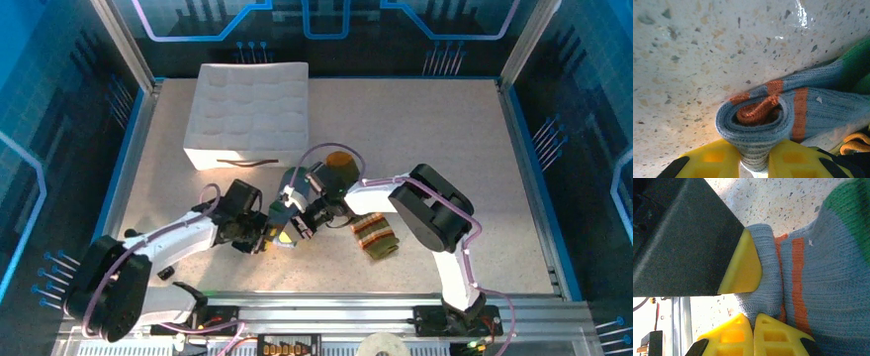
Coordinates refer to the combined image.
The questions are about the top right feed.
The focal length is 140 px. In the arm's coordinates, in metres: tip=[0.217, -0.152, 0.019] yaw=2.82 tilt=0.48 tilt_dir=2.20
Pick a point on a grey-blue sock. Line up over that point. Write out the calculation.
Grey-blue sock: at (822, 107)
Spot straight below the gripper: (753, 141)
Offset right in the image ≈ 0.048 m
Offset up in the image ≈ 0.015 m
Image right, in the arm's axes = (cos(yaw), sin(yaw)) = (cos(2.82), sin(2.82)) = (-0.949, 0.316)
Image up, in the arm's axes = (-sin(yaw), cos(yaw)) = (-0.316, -0.949)
Move = offset right × image right + offset up × image up = 0.048 × (-0.949, 0.316) + 0.015 × (-0.316, -0.949) = (-0.050, 0.001) m
Goal = tip + move = (0.217, -0.152) + (-0.050, 0.001) = (0.167, -0.151) m
Length of the move = √((-0.050)² + 0.001²) = 0.050 m
Lined up before the move (within 0.02 m)? 0.050 ≥ 0.02, so no
